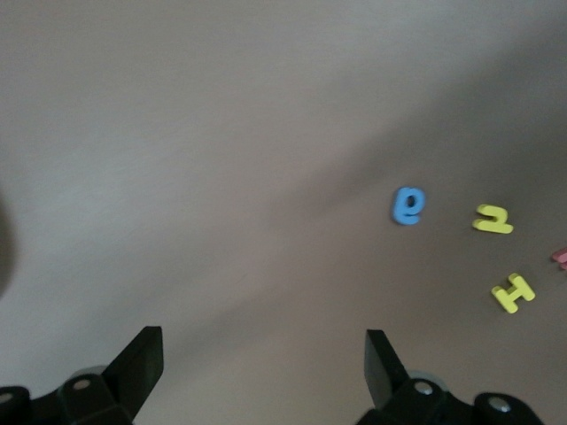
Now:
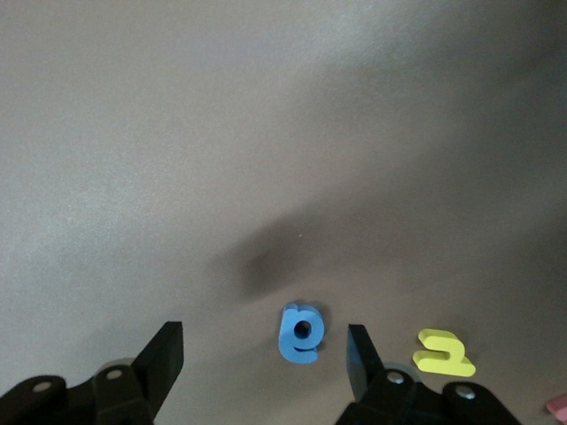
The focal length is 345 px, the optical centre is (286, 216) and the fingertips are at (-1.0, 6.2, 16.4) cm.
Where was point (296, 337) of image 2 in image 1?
[407, 206]
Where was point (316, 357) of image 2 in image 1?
[419, 220]
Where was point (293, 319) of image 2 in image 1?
[406, 194]
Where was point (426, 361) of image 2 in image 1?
[483, 223]
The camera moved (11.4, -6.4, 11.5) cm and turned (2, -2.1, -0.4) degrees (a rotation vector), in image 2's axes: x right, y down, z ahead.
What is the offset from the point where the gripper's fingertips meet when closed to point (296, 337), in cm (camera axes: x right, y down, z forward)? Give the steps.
Match in image 1: (407, 206)
Lens distortion: small
With the camera's turn undone = (407, 206) rotated by (-2, 2.1, 0.4) degrees = (421, 219)
Disparity in x = 421 − 296 = 125 px
Pixels from centre = 421 − 286 = 135 px
Depth = (focal length × move right − pixels from centre × move ahead) ÷ disparity = (345 × 11.4 − 135 × 11.5) ÷ 125 = (3933 − 1552.5) ÷ 125 = 2380.5 ÷ 125 = 19.0 cm
Right of the camera = (x − centre x) × depth ÷ focal length = (296 − 286) × 19.0 ÷ 345 = 0.6 cm
Down from the camera = (y − centre y) × depth ÷ focal length = (337 − 216) × 19.0 ÷ 345 = 6.7 cm
From the fingertips = (right, down, depth) − fingertips = (0.6, 6.7, 19.0) − (-1.0, 6.2, 16.4) = (1.6, 0.5, 2.6) cm
Between the fingers? no
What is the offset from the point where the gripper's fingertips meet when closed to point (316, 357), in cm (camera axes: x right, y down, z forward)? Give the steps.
Match in image 1: (419, 220)
Lens distortion: small
With the camera's turn undone = (419, 220) rotated by (-2, 2.1, 0.4) degrees = (434, 233)
Disparity in y = 233 − 357 = -124 px
Pixels from centre = 233 − 216 = 17 px
Depth = (focal length × move down − pixels from centre × move ahead) ÷ disparity = (345 × (-6.4) − 17 × 11.5) ÷ (-124) = (-2208 − 195.5) ÷ (-124) = -2403.5 ÷ (-124) = 19.4 cm
Right of the camera = (x − centre x) × depth ÷ focal length = (316 − 286) × 19.4 ÷ 345 = 1.7 cm
Down from the camera = (y − centre y) × depth ÷ focal length = (357 − 216) × 19.4 ÷ 345 = 7.9 cm
From the fingertips = (right, down, depth) − fingertips = (1.7, 7.9, 19.4) − (-1.0, 6.2, 16.4) = (2.7, 1.7, 3.0) cm
Between the fingers? no
